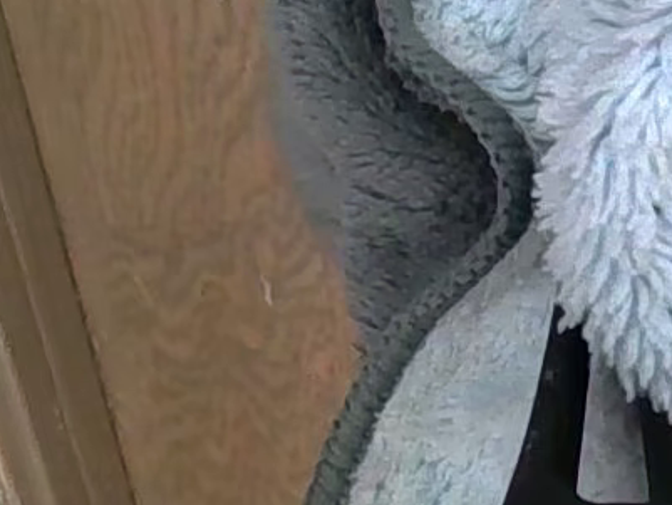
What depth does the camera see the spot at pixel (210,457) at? The camera is separated from the spot at pixel (210,457) by 585 mm.
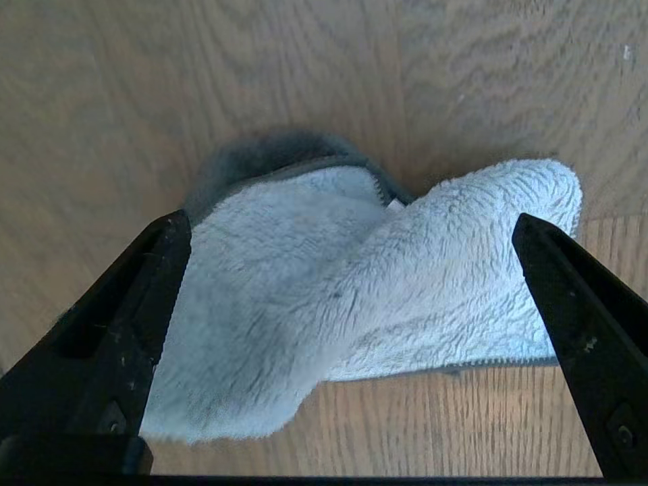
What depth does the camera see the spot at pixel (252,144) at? The camera is separated from the spot at pixel (252,144) by 188 mm.
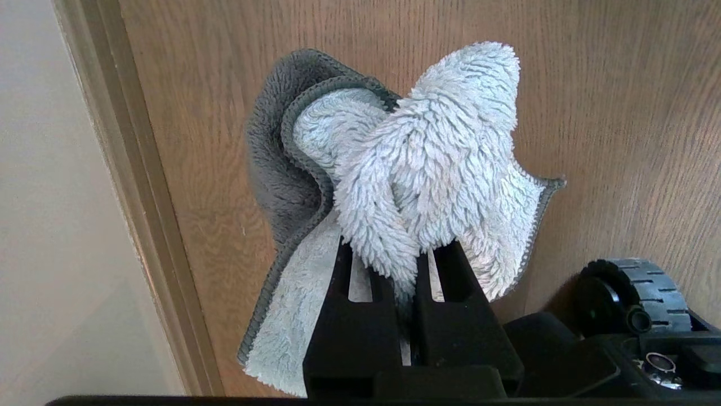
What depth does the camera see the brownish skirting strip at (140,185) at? The camera is separated from the brownish skirting strip at (140,185) by 422 mm.
